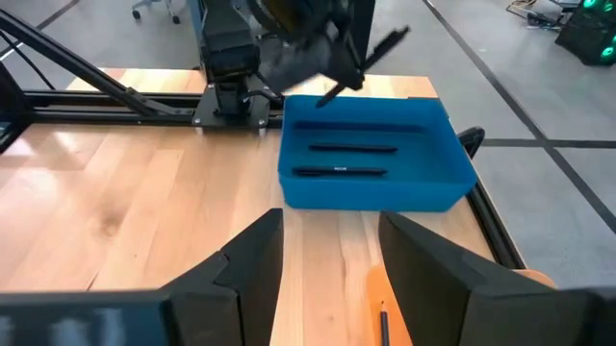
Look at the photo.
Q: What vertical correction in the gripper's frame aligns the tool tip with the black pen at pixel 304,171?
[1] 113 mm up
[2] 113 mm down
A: [2] 113 mm down
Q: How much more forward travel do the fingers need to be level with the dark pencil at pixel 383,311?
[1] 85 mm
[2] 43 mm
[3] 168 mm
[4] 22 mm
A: [3] 168 mm
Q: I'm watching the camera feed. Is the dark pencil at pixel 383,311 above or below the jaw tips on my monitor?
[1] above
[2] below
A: [2] below
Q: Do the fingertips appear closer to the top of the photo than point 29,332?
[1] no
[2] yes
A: [2] yes
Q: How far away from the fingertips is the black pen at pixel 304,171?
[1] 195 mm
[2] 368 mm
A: [2] 368 mm
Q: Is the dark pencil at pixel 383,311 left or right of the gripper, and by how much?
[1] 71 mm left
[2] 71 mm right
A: [2] 71 mm right
